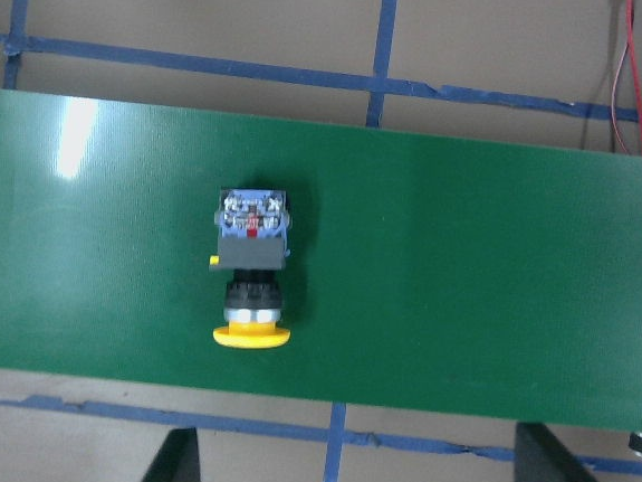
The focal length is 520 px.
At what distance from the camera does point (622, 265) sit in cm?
28.5

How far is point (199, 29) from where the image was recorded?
344 mm

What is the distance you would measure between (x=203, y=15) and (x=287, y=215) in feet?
0.545

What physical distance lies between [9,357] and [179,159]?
14.2 centimetres

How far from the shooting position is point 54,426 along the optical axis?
13.98 inches

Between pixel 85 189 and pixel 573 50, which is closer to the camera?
pixel 85 189

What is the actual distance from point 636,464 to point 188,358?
0.320m

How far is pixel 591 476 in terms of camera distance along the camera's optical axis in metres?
0.115

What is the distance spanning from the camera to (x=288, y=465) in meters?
0.359

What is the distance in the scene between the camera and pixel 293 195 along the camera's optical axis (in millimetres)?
280

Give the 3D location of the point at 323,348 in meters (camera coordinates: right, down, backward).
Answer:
(0.001, 0.058, -0.282)

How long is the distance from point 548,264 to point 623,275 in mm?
42

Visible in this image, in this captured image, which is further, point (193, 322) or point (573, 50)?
point (573, 50)

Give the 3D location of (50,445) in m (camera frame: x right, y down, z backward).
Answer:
(-0.188, 0.142, -0.356)

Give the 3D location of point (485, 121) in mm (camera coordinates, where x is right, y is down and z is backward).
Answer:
(109, -80, -349)

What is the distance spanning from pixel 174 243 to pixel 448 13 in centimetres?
23.2

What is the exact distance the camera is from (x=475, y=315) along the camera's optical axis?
0.931 feet

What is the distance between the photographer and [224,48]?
34.5 cm

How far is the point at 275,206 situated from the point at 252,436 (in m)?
0.181

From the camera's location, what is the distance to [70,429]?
355 millimetres

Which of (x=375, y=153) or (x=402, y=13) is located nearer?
(x=375, y=153)
